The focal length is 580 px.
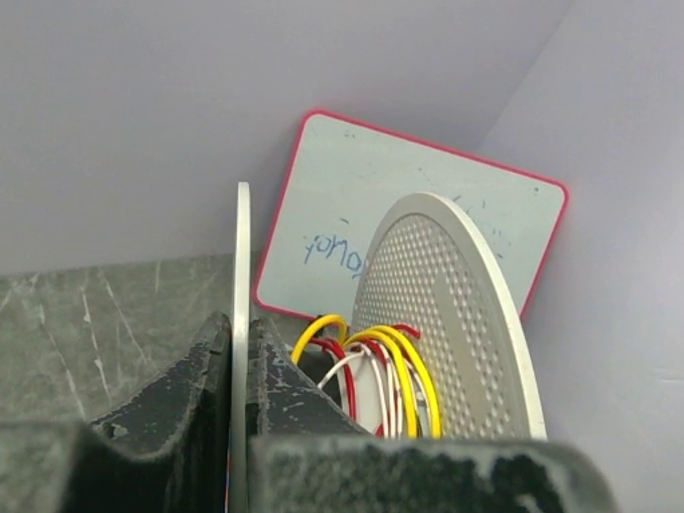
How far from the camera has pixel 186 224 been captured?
2.798ft

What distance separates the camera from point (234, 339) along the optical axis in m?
0.12

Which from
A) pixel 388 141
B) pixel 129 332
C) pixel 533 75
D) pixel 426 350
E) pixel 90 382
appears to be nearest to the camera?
pixel 426 350

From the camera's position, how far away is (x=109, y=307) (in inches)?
30.74

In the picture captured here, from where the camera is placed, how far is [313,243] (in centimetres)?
85.5

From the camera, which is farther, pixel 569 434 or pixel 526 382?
pixel 569 434

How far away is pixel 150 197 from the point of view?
783 millimetres

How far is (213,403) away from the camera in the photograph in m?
0.09

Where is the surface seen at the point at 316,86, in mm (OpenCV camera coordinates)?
(-37, -230, 784)

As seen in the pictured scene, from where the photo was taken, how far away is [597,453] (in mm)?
912

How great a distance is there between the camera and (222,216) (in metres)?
0.88

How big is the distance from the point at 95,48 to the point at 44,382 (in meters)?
0.40

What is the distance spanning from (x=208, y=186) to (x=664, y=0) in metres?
0.64

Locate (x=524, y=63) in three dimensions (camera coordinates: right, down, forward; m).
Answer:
(0.280, -0.301, 0.943)

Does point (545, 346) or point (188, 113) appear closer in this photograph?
point (188, 113)

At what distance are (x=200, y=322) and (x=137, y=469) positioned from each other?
811 millimetres

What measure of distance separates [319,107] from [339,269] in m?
0.24

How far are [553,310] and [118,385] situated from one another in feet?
2.18

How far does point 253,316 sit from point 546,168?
0.51 m

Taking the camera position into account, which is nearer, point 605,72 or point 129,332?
point 129,332

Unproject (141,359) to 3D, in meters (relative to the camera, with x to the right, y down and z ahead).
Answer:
(-0.268, 0.138, 0.744)

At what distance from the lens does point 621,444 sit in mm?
880

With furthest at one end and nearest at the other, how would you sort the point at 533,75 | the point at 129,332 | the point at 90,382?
1. the point at 533,75
2. the point at 129,332
3. the point at 90,382
